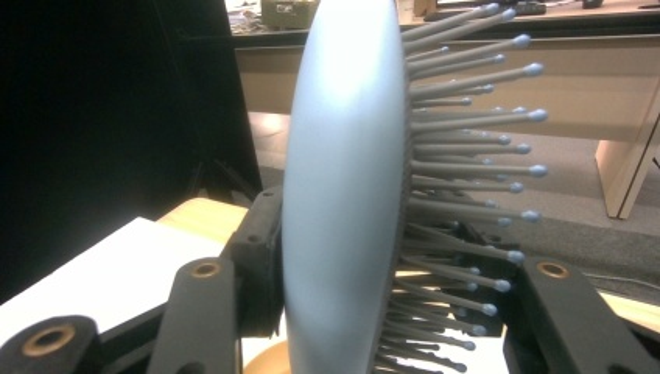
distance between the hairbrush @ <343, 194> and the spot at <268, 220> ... 3.3 centimetres.
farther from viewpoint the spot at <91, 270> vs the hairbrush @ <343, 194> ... The spot at <91, 270>.
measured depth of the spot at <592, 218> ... 134.2 centimetres.
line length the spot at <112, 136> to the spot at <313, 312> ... 137.1 centimetres.
